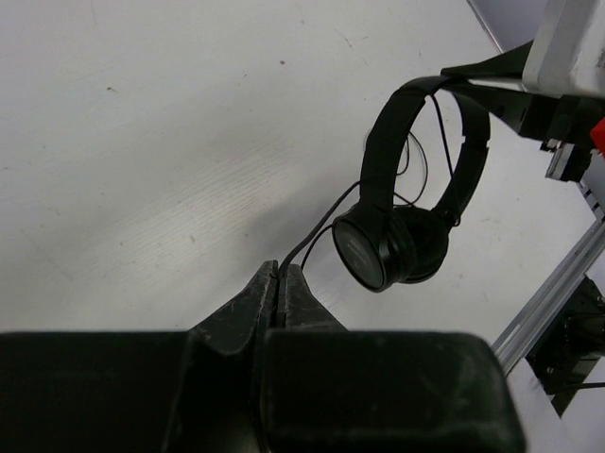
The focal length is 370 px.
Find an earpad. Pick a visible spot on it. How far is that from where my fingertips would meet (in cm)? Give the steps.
Where the fingertips would meet: at (282, 271), depth ≈ 14.9 cm
Earpad: at (429, 233), depth ≈ 31.3 cm
Forward = object depth − fingertip depth = 31.3 − 14.9 = 16.4 cm
Right of the fingertips ≈ 11.9 cm
Down from the fingertips ≈ -1.4 cm
Total distance = √(forward² + right² + down²) = √(16.4² + 11.9² + (-1.4)²) = 20.3 cm
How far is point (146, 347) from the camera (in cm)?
3.4
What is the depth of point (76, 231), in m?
0.35
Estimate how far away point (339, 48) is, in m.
0.51
